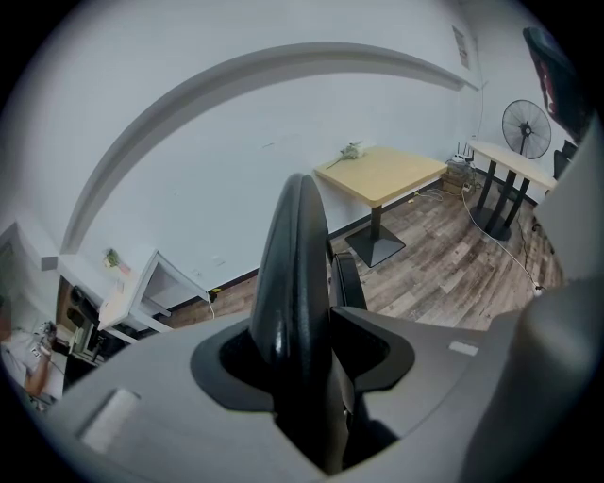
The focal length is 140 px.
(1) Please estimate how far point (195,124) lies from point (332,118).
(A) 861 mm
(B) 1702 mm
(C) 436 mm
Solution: A
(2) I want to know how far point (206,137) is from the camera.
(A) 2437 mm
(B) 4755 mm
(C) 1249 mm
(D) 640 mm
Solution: D
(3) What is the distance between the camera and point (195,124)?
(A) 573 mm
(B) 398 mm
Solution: A
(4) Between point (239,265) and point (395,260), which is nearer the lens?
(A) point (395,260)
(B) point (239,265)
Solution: A
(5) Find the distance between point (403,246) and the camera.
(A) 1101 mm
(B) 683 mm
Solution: A
